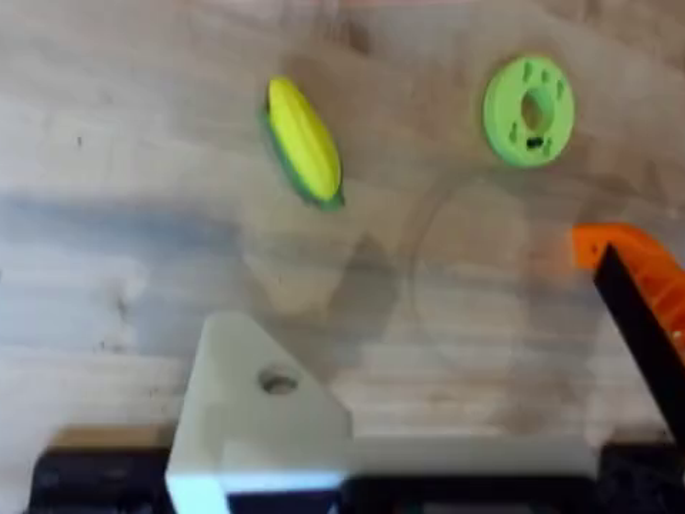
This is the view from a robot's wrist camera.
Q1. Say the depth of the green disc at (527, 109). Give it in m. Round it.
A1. 0.45 m.

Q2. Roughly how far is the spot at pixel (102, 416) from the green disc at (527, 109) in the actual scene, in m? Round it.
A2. 0.41 m.

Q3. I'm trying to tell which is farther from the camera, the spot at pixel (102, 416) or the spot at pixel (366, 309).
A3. The spot at pixel (366, 309).

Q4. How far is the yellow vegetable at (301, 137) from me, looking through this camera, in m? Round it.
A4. 0.35 m.

